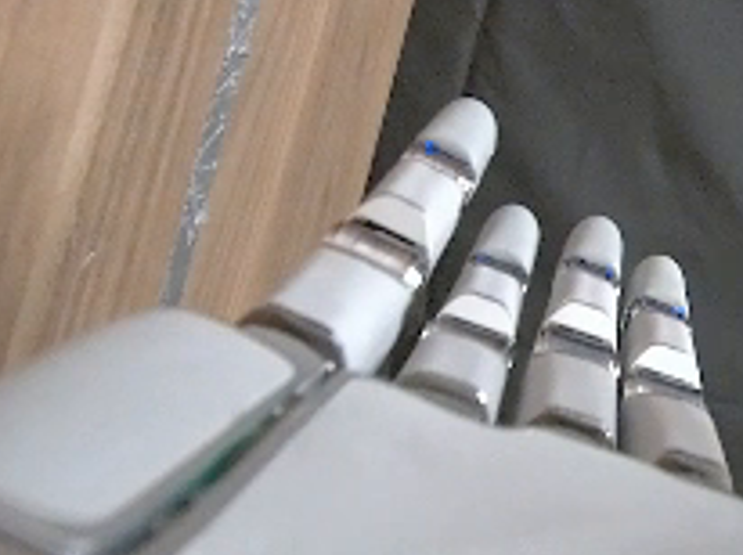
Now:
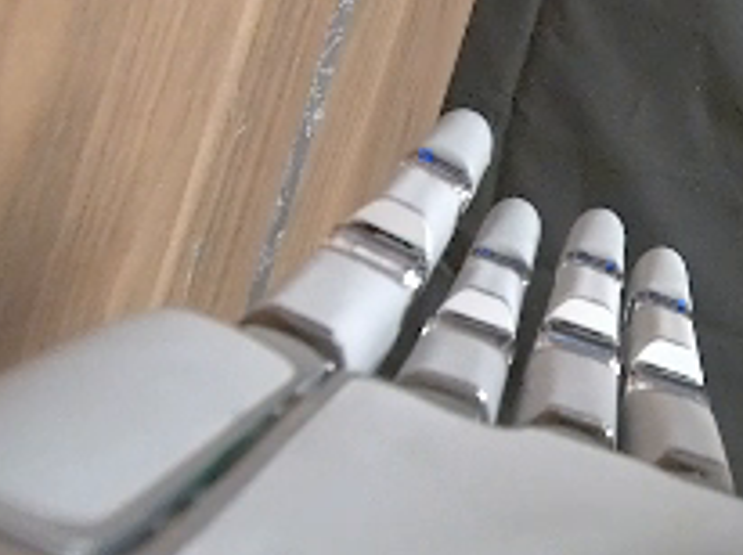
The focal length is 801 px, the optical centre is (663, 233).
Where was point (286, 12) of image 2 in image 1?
[142, 111]
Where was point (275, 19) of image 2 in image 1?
[126, 122]
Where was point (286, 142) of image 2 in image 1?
[159, 256]
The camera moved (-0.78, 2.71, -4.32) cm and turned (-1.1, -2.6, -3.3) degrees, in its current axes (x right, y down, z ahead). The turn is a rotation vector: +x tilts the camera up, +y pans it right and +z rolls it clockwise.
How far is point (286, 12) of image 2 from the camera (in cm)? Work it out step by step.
In image 1: (142, 111)
Lens distortion: small, but non-square pixels can throw off triangulation
Estimated depth ≈ 30.0 cm
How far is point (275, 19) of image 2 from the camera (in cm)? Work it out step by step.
In image 1: (126, 122)
Lens distortion: small, but non-square pixels can throw off triangulation
Estimated depth ≈ 29.2 cm
